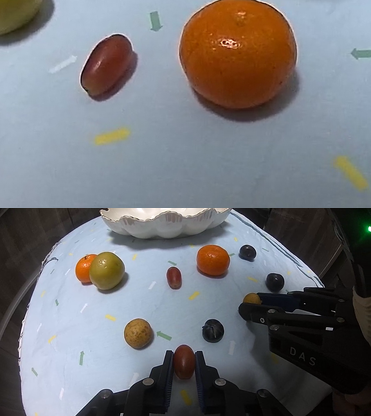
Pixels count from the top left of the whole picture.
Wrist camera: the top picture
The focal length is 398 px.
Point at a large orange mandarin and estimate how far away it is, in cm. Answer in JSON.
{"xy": [238, 51], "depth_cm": 13.6}
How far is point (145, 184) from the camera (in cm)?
14.4
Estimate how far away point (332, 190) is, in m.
0.137
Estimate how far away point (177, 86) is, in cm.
16.6
